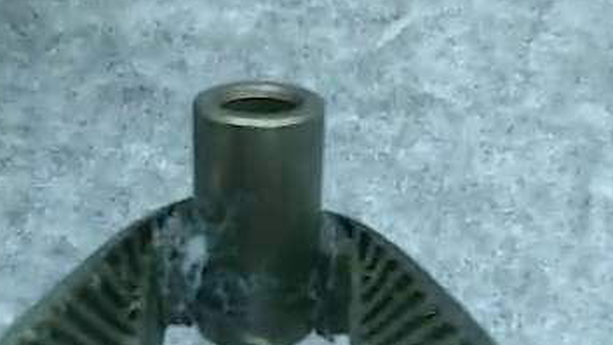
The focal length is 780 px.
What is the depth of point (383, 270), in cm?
10.7
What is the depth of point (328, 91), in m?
0.177
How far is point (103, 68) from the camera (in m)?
0.179
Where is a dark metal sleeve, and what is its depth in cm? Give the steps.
Pixel: (256, 129)
Edges: (195, 216), (321, 216)
Size in pixels = 321 - 195 = 126 px
Physical size ≈ 1.7 cm
Depth = focal length × physical size / size in pixels = 780 × 1.7 / 126 = 10.5 cm
